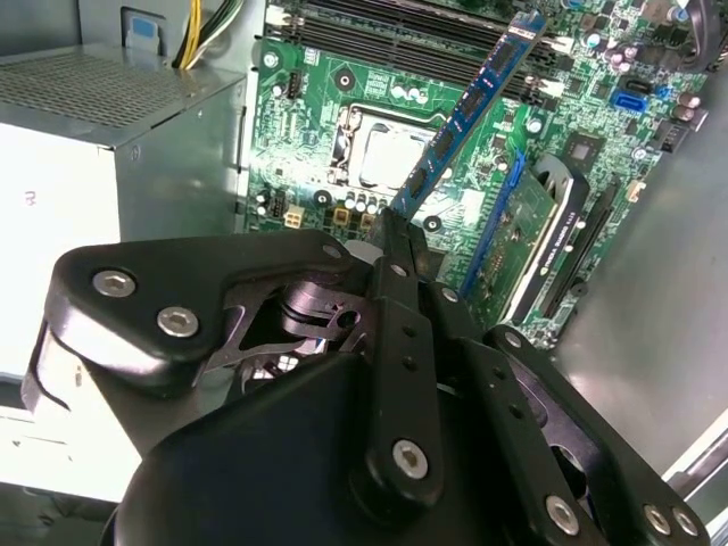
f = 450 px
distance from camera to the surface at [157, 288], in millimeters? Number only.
77
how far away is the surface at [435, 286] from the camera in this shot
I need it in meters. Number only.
0.128
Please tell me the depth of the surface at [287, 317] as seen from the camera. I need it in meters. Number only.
0.115
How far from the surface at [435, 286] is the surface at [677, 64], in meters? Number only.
0.179
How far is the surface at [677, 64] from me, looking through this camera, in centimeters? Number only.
20.7
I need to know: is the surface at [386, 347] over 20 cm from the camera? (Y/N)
N.
